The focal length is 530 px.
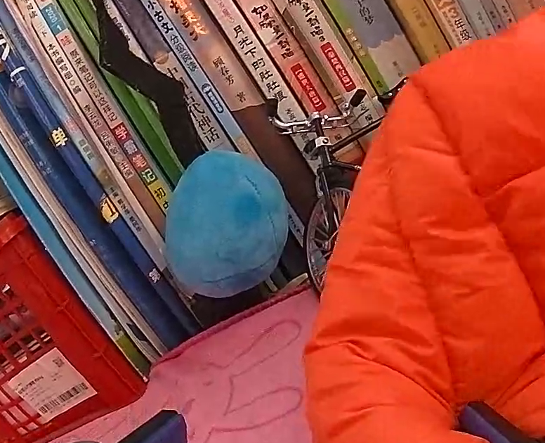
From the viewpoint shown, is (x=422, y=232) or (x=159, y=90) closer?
(x=422, y=232)

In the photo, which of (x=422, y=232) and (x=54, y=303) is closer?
(x=422, y=232)

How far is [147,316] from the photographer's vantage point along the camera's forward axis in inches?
12.75

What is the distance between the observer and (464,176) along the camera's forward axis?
0.496ft

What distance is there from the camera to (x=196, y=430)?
243 millimetres

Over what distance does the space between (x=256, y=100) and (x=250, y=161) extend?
0.047m

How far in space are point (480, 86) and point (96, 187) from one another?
0.219 metres

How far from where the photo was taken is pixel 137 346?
0.329 meters

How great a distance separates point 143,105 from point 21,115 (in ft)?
0.248

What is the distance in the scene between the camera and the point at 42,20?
0.891ft

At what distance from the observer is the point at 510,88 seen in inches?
5.70

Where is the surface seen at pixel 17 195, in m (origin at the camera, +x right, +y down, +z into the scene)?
(-0.152, -0.019, 0.288)

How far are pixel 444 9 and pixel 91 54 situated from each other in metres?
0.210

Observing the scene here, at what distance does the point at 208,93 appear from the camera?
300mm

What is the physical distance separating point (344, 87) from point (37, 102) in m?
0.178

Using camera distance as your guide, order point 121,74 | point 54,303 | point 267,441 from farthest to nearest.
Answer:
point 54,303 → point 121,74 → point 267,441

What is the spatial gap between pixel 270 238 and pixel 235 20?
127 mm

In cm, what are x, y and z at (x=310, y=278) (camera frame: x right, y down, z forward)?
(2.2, 3.2, 29.5)

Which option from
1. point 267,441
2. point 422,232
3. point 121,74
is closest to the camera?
point 422,232

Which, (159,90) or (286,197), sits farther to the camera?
(286,197)

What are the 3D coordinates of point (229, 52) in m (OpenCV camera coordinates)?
(-0.027, -0.100, 0.298)

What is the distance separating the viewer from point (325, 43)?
294 mm

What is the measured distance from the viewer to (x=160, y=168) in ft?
1.007
